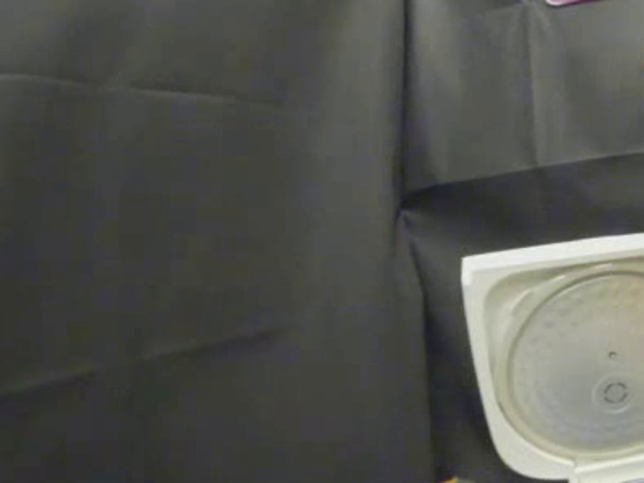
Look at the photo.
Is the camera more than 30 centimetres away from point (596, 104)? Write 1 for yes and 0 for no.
1

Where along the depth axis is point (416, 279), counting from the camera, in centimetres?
It's roughly 104.1 centimetres from the lens.

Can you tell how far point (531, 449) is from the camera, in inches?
It's 17.6 inches away.

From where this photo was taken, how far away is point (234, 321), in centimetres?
Depth: 81.6 centimetres.

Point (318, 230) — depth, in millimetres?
Looks like 933 millimetres.

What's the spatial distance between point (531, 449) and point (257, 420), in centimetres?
That's roughly 48.1 centimetres.

